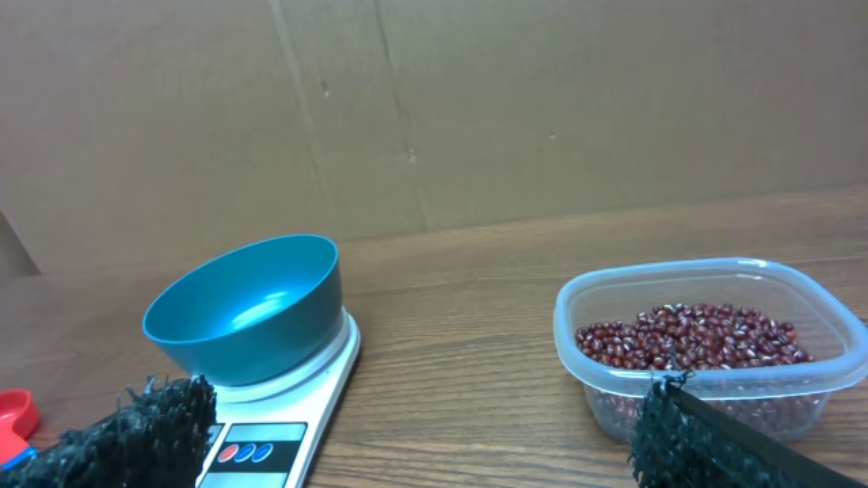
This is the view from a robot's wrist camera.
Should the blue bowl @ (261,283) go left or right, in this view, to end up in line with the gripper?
right
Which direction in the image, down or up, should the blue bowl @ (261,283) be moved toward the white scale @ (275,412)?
down
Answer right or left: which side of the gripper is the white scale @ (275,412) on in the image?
left
